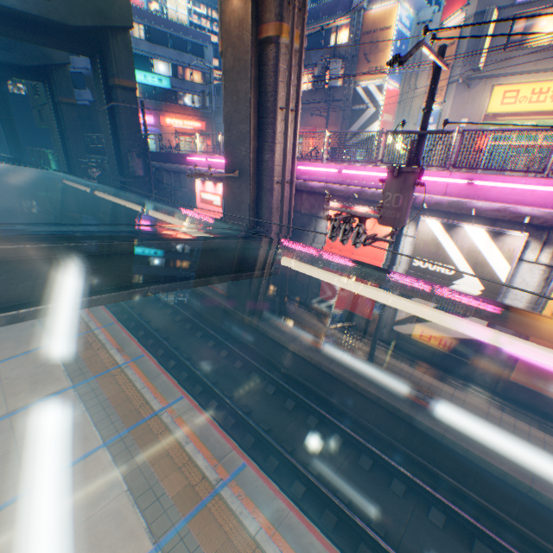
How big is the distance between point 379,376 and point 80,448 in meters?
9.48

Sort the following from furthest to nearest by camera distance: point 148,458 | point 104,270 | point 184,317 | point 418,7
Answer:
point 418,7
point 184,317
point 148,458
point 104,270

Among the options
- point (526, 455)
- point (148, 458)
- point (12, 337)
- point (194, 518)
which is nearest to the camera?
point (194, 518)

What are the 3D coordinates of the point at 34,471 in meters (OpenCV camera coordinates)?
(-5.84, 4.72, 6.69)

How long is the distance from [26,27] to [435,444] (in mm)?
26394

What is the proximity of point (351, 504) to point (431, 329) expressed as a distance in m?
5.92

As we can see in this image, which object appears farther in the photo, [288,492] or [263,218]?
[263,218]

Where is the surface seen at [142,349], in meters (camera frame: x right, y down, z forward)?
(-5.33, 2.90, 10.98)

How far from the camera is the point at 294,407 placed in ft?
33.7

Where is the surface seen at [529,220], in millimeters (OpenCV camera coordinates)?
(6930, -1528, 7582)

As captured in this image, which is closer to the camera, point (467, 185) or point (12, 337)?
point (467, 185)

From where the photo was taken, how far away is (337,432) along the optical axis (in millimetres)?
9273

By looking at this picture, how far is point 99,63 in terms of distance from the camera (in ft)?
56.3

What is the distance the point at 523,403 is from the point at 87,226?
35382 millimetres

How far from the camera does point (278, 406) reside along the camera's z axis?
10273 millimetres

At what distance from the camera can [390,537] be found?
22.5ft

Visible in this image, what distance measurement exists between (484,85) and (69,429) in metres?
24.3

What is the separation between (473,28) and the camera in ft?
49.9

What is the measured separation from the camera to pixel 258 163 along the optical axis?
1090cm

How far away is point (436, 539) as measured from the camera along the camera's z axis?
6867mm

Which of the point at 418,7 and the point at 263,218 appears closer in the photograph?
the point at 263,218

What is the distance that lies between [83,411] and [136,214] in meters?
16.0

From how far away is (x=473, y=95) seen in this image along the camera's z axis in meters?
15.9
